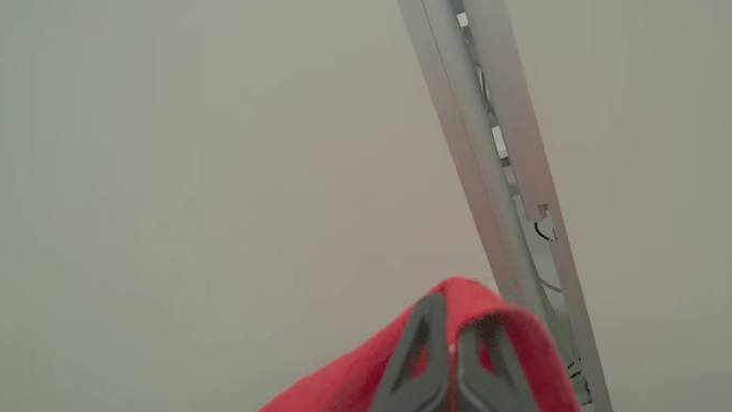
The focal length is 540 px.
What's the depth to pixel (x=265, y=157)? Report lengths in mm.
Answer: 557 mm
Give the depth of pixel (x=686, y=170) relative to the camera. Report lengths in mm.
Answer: 392 mm
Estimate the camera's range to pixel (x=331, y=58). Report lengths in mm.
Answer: 487 mm
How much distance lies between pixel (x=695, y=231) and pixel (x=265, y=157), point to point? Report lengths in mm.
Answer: 401 mm
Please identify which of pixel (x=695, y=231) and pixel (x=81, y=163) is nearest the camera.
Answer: Pixel (x=695, y=231)
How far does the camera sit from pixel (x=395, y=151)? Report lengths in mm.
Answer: 492 mm
